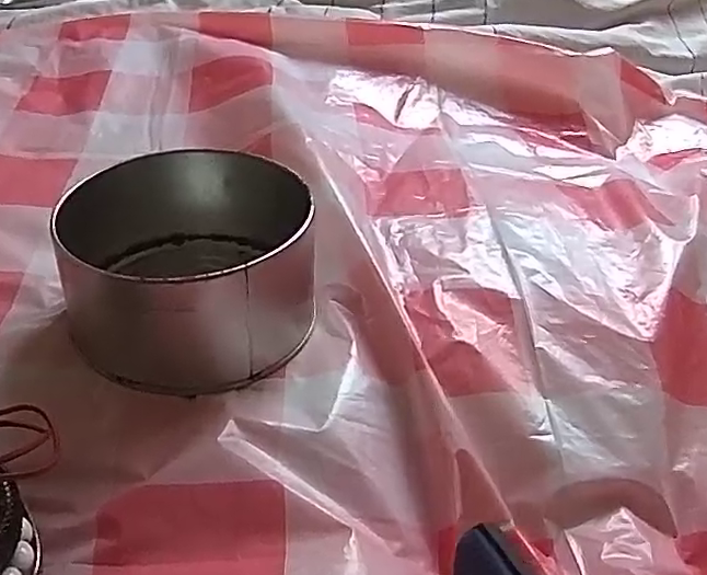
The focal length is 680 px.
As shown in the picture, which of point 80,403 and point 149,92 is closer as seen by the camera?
point 80,403

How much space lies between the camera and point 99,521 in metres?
0.18

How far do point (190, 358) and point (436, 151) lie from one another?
227 mm

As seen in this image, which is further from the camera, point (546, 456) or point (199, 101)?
point (199, 101)

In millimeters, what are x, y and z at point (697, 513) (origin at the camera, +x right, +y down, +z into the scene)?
(133, 77, 218)

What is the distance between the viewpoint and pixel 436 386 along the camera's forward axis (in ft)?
0.76

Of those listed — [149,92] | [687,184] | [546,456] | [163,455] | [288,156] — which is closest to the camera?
[163,455]

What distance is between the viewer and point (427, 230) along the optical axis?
0.31 m

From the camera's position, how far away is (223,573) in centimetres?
16.9

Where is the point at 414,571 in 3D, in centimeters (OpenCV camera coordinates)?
(2.0, 8.0, 18.1)

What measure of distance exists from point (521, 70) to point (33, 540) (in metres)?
0.43

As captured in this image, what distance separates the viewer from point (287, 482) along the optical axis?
0.632 ft

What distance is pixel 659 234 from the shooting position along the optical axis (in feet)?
1.07

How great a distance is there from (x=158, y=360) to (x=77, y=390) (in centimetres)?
3.2

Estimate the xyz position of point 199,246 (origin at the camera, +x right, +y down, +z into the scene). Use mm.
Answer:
(-65, -18, 282)

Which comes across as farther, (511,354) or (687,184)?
(687,184)

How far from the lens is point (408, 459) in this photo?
0.709 ft

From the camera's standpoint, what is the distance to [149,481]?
7.57 inches

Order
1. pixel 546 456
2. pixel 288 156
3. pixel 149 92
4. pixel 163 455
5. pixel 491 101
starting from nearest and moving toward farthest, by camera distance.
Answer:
pixel 163 455, pixel 546 456, pixel 288 156, pixel 149 92, pixel 491 101

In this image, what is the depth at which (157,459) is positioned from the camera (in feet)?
0.66

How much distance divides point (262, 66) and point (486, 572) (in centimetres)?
38.1

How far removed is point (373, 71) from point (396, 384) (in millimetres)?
302

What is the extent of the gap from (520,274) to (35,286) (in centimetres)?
20.9
